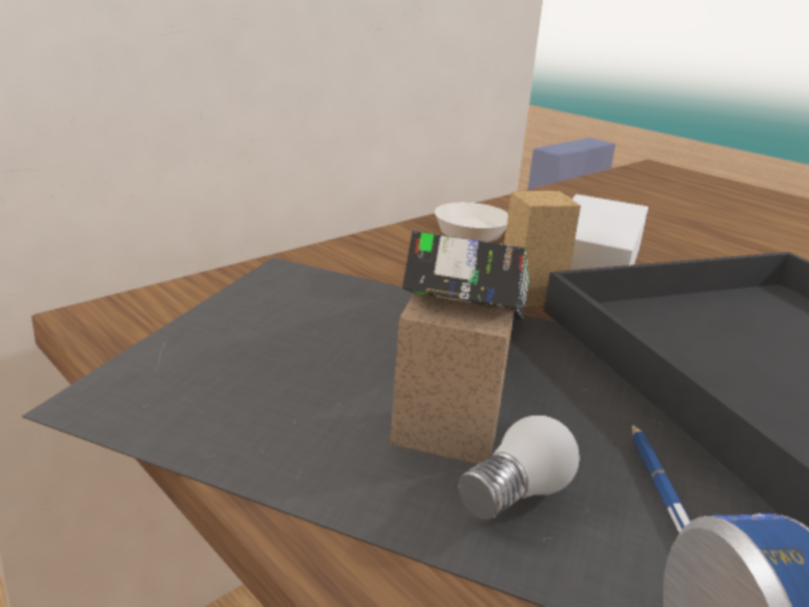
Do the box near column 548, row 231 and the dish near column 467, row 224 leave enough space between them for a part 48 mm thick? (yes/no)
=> Yes.
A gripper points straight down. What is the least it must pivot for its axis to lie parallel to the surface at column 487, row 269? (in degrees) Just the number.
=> 28
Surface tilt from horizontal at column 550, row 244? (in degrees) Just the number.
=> 90
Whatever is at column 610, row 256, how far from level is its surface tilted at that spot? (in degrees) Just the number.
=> 90
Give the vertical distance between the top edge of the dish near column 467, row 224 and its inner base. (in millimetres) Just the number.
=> 15
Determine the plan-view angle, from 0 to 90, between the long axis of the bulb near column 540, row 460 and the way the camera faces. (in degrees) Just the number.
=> 44
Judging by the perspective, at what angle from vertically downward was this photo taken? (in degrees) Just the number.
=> 64
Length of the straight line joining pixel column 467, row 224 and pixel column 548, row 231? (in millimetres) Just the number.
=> 206
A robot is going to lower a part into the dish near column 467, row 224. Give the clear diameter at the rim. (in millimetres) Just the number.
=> 80
